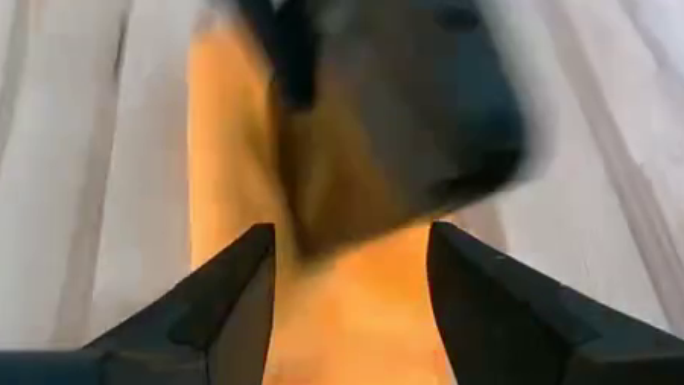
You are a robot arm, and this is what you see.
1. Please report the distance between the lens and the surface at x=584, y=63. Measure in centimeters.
29.8 cm
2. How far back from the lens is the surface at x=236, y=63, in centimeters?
21.2 cm
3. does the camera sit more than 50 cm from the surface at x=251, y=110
nope
